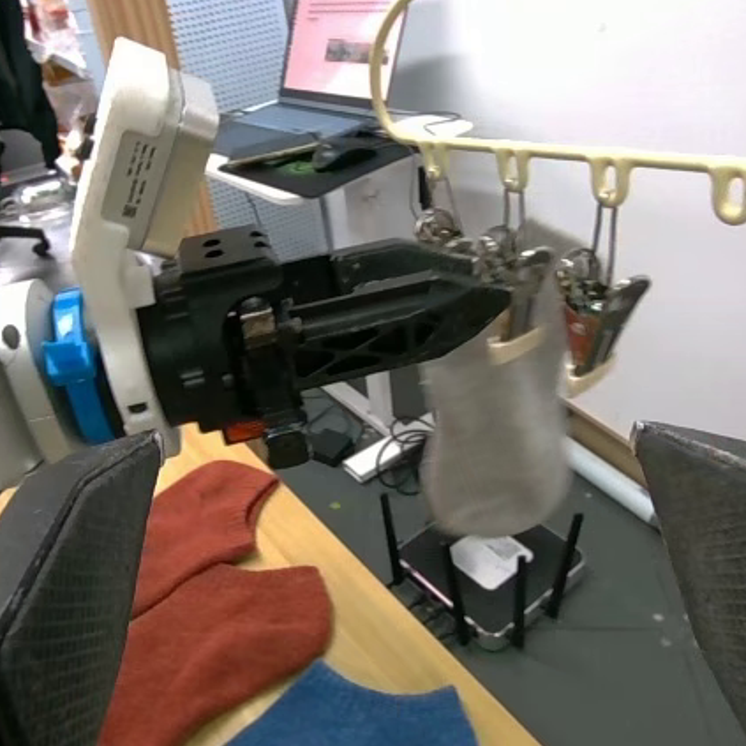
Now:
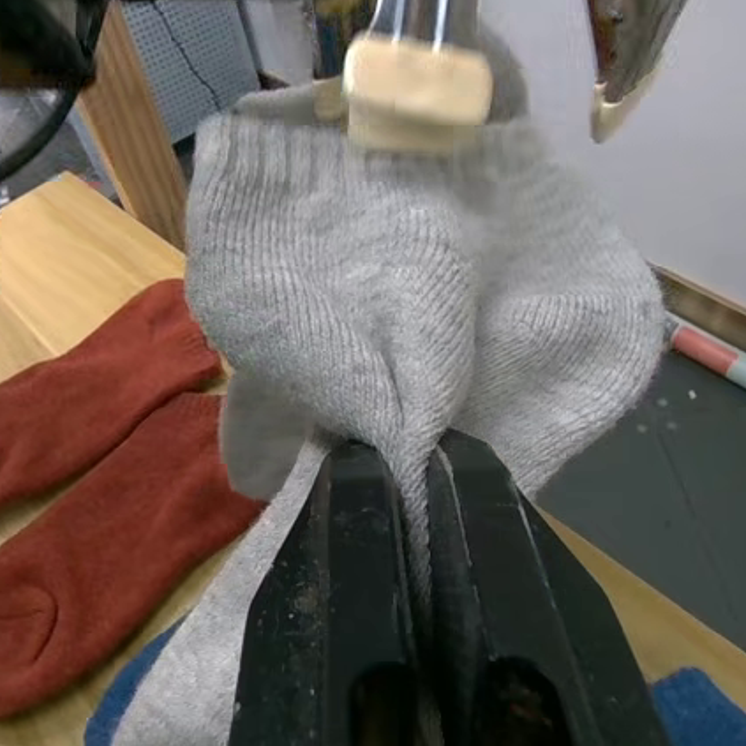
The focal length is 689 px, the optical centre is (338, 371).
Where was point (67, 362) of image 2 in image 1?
hidden
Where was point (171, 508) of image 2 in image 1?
[194, 667]
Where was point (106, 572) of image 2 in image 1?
[130, 716]
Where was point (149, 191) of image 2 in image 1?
hidden
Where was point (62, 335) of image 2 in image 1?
hidden
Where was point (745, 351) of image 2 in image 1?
out of view
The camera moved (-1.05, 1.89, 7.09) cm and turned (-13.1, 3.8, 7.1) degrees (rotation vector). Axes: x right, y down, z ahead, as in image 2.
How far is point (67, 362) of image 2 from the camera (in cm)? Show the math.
In image 1: hidden, so can't triangulate
Estimated depth ≈ 38.7 cm
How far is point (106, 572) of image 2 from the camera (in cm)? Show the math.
In image 1: (130, 716)
Lens distortion: small
With the camera's turn undone = (130, 716) rotated by (13.1, -3.8, -7.1) degrees = (132, 565)
Parallax in x = 132 − 106 = 26 px
Pixels from centre = 132 − 338 = -206 px
Depth = (focal length × move right − pixels from centre × move ahead) / parallax = (689 × (-1.05) − (-206) × 7.09) / 26 = (-723.45 − (-1460.54)) / 26 = 737.09 / 26 = 28.3 cm
